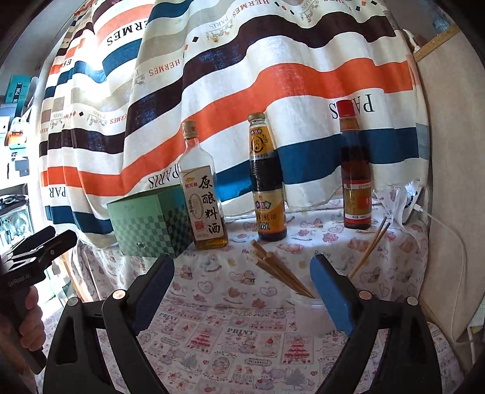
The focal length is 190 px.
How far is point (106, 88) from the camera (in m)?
0.38
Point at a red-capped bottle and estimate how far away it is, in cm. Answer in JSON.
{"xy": [356, 170], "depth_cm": 29.9}
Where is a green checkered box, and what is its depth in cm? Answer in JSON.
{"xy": [148, 224], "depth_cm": 33.4}
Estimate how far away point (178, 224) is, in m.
0.37
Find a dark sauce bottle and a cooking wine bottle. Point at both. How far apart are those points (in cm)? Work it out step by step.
Dark sauce bottle: pixel (267, 182), depth: about 33.0 cm
Cooking wine bottle: pixel (203, 194), depth: about 34.0 cm
Offset across the image: about 11.8 cm
Depth offset = 34.0 - 33.0 = 1.0 cm
Straight-line distance = sqrt(offset across the image^2 + depth offset^2) = sqrt(11.8^2 + 1.0^2) = 11.8 cm
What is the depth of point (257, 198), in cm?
34.4
